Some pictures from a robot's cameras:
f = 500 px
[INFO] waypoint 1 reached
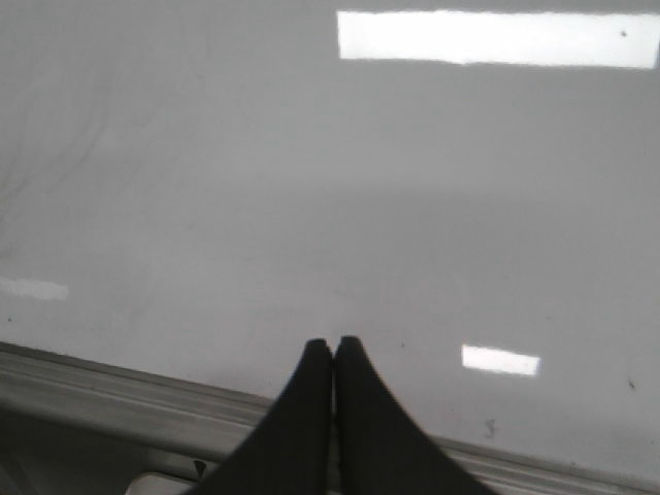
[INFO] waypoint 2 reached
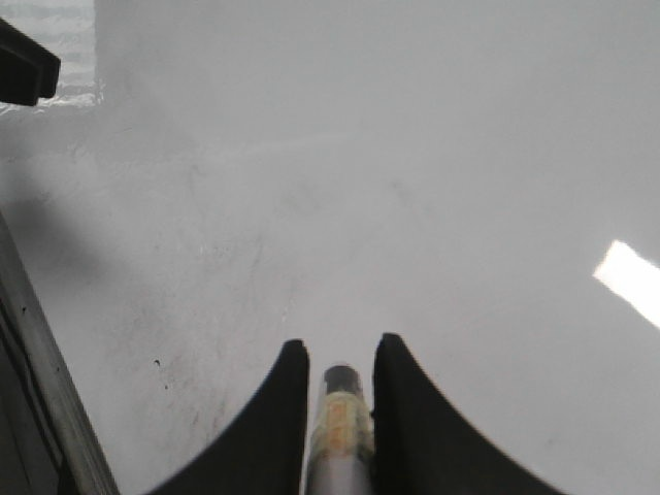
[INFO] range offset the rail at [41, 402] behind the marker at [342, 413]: 241mm
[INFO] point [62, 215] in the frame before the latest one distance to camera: 181mm
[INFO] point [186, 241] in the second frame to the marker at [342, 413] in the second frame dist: 291mm
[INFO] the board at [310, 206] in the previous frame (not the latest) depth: 170mm
